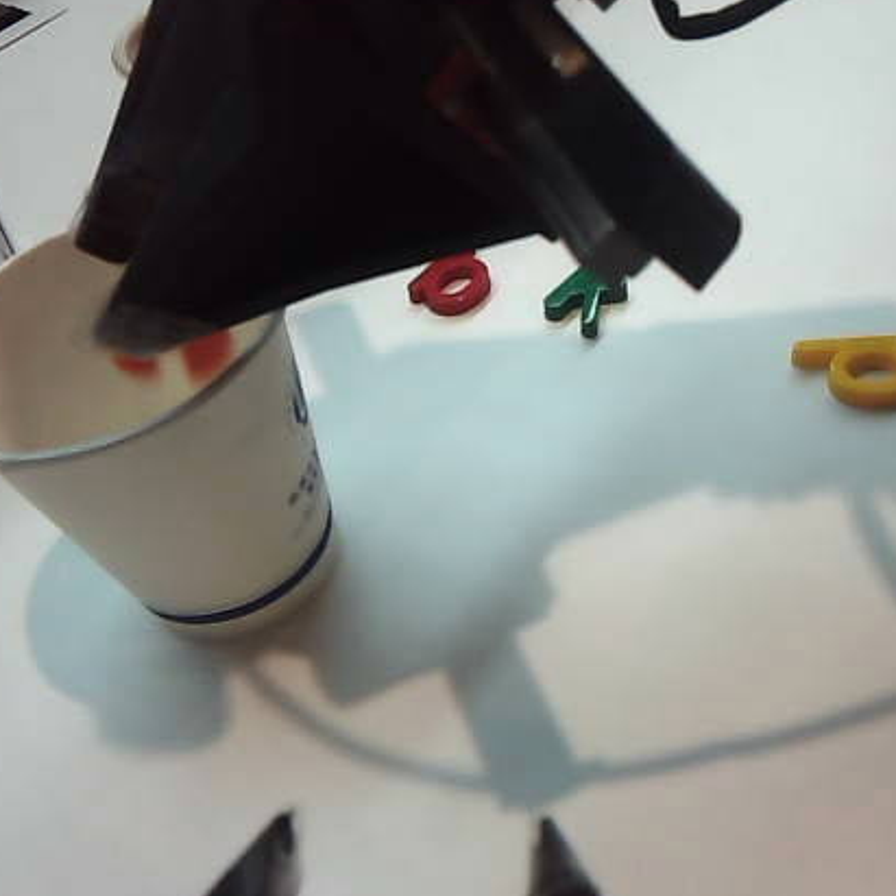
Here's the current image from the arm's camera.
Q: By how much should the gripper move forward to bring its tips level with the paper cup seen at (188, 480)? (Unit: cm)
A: 10.5 centimeters.
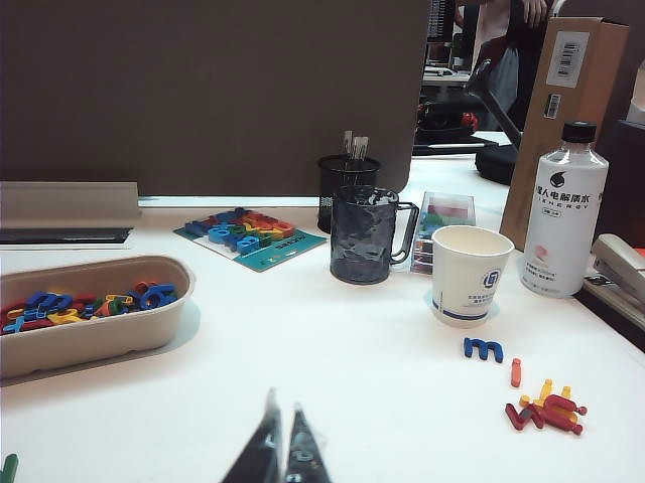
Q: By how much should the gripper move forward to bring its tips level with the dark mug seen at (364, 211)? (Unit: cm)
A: 37.3 centimeters.
